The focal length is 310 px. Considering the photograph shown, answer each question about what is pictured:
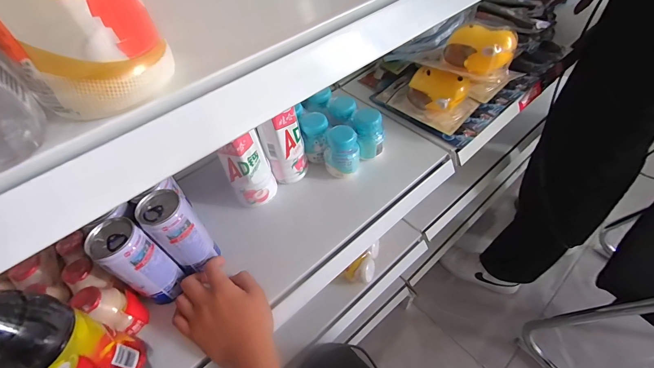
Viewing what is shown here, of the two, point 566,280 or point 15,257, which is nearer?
point 15,257

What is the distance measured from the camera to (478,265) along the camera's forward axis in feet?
3.452

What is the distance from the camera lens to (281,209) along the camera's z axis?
493 millimetres

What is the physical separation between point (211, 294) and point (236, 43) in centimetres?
42.6

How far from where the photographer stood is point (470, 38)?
0.470 m

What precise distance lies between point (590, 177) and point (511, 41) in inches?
15.50

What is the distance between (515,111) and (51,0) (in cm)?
66.8

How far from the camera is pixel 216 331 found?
0.344 metres

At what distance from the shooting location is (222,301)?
14.04 inches

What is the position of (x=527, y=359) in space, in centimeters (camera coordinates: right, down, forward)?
(62.2, 54.4, 95.2)

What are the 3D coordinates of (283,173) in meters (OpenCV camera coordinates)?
(-0.068, -0.017, 0.485)

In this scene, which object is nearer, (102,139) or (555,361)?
(102,139)

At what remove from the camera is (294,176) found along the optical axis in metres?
0.500

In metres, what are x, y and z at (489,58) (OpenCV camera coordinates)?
(0.236, -0.182, 0.447)

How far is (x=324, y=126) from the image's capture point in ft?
1.593

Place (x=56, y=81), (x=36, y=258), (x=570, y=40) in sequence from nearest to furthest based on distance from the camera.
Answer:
(x=56, y=81) → (x=36, y=258) → (x=570, y=40)

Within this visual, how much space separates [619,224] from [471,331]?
614mm

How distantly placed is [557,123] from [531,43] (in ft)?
0.574

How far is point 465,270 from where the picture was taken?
1078 mm

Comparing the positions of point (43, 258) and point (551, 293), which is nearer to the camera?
point (43, 258)

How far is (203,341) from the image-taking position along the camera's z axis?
34.6cm

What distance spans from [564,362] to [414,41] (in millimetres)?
1039

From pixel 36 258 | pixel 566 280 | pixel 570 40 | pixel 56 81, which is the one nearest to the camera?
pixel 56 81
